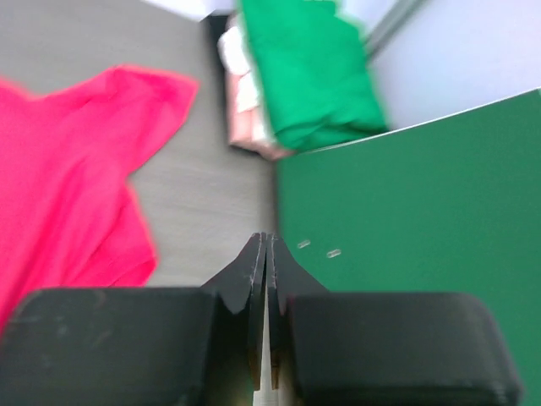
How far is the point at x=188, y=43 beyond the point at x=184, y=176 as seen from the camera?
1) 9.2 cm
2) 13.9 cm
1)
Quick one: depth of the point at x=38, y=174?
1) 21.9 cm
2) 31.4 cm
2)
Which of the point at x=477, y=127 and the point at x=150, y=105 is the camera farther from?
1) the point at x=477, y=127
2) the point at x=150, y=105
2)
